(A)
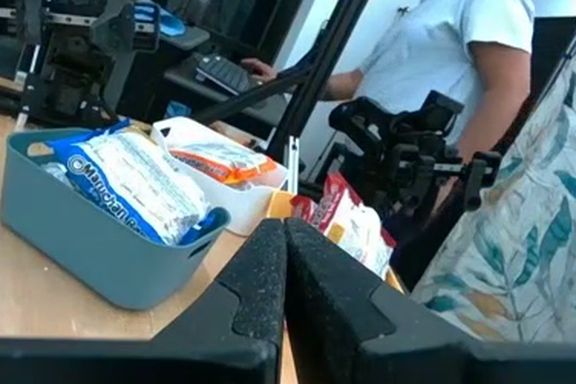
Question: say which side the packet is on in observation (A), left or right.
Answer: left

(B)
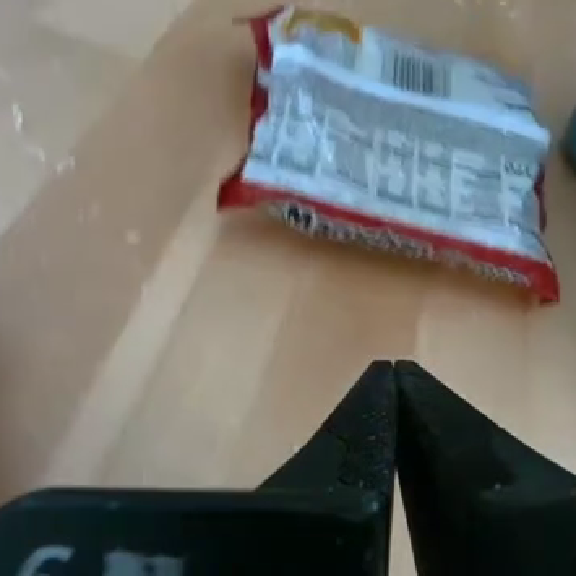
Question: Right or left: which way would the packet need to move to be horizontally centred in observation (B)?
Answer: left

